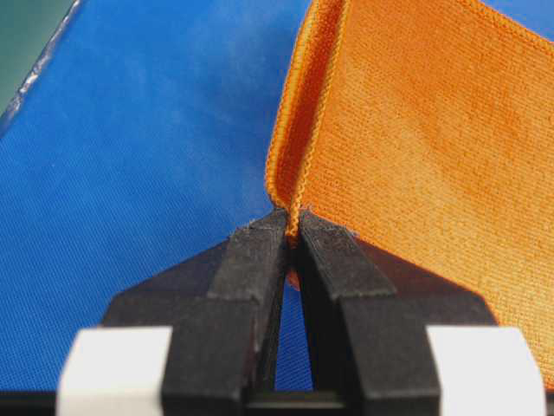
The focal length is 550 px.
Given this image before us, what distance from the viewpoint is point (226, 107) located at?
28.9cm

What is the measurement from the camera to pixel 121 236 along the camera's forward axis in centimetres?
26.7

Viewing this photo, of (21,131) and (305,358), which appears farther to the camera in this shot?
(21,131)

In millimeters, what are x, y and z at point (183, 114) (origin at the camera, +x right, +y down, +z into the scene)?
(-44, -47, 290)

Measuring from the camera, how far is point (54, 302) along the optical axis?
255 mm

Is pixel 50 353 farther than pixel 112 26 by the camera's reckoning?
No

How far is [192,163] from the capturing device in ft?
0.91

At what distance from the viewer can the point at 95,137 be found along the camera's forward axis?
0.29 metres

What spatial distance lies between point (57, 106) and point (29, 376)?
143 millimetres

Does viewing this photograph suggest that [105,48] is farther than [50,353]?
Yes

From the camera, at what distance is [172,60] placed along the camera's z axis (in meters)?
0.31

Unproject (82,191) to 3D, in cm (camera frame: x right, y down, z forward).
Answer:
(-9.4, -0.7, 27.9)

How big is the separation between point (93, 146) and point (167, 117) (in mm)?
42

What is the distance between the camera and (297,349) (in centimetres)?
23.3

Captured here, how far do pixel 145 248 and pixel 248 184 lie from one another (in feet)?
0.19

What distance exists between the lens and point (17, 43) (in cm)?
32.0

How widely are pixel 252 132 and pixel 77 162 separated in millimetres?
92

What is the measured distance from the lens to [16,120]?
0.984 ft

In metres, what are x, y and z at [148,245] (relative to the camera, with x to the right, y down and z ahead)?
(-0.056, 0.020, 0.262)
